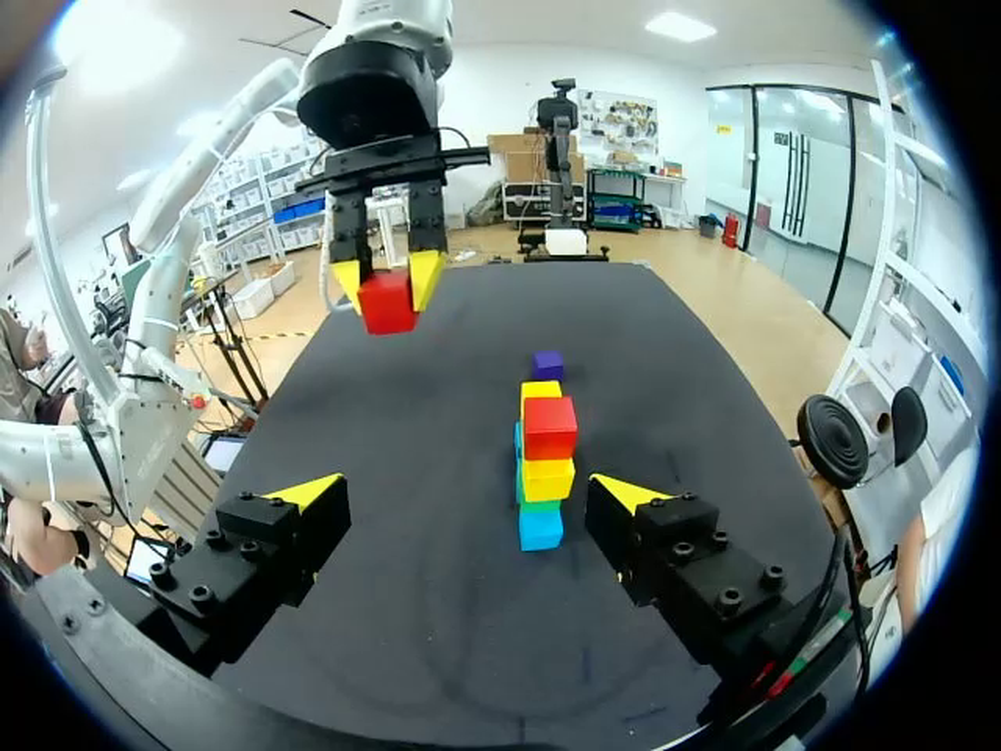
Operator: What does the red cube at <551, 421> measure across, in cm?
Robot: Around 3.2cm.
